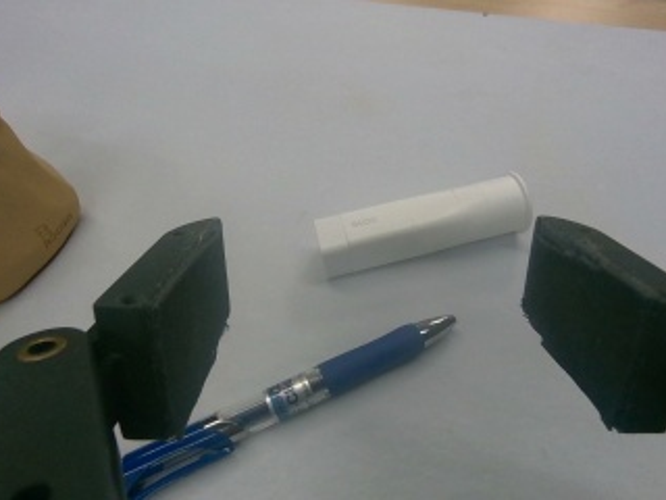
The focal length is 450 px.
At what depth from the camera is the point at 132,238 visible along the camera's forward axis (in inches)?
8.55

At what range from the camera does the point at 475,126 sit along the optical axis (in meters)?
0.249

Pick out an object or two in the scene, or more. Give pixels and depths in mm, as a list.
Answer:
- pen (352, 373): 155 mm
- tube (419, 223): 181 mm

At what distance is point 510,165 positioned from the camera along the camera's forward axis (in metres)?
0.226

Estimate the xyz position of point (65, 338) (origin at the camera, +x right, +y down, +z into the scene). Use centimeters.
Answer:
(-4.1, 1.4, 7.0)

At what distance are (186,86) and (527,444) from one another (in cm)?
28.2

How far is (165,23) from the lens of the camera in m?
0.365

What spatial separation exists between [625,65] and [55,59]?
39.7 centimetres

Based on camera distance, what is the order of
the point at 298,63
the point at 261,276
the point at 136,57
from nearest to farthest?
the point at 261,276, the point at 298,63, the point at 136,57

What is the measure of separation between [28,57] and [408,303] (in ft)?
1.159

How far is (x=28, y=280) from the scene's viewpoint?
0.661 ft

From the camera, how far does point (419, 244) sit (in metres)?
0.184

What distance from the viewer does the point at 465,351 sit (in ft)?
0.542

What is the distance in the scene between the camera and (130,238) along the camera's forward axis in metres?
0.217

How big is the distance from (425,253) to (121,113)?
0.710 ft

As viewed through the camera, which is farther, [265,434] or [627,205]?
[627,205]

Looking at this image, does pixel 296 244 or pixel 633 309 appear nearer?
pixel 633 309

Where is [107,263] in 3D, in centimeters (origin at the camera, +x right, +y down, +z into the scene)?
(-10.3, 0.6, 20.8)
